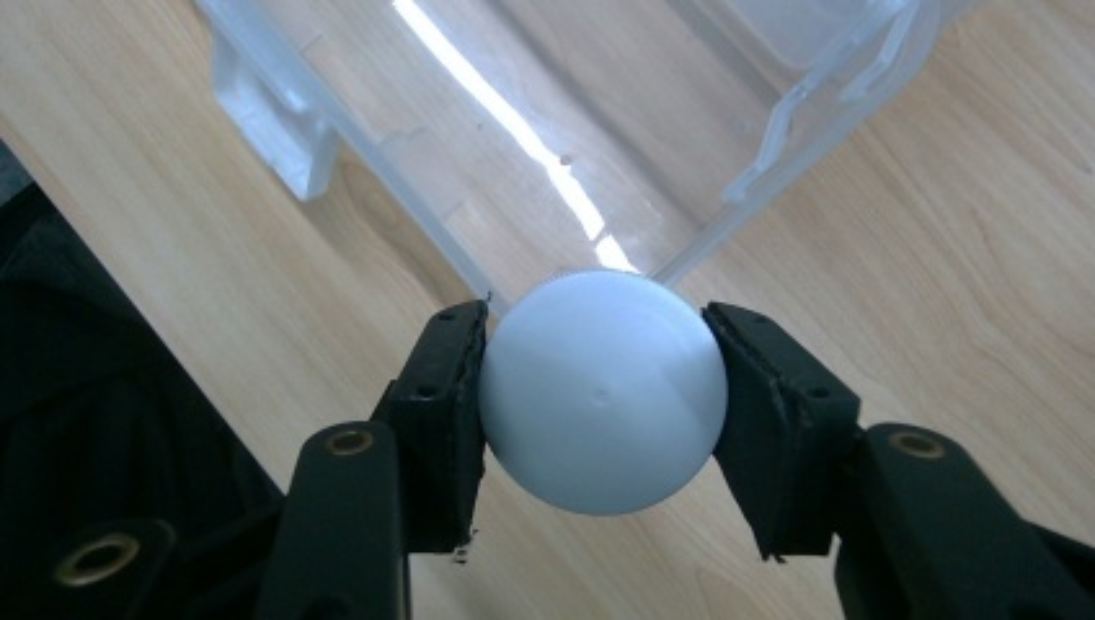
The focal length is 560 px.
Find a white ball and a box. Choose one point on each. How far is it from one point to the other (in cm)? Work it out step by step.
White ball: pixel (603, 391), depth ≈ 8.1 cm
Box: pixel (582, 117), depth ≈ 29.2 cm
Gap in the image plane ≈ 11.2 cm
Depth gap = 29.2 - 8.1 = 21.1 cm
Distance = √(gap in the image plane² + depth gap²) = √(11.2² + 21.1²) = 23.9 cm
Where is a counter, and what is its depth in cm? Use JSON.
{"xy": [931, 259], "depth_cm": 28.1}
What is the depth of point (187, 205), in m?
0.294
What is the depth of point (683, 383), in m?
0.082
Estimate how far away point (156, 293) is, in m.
0.291
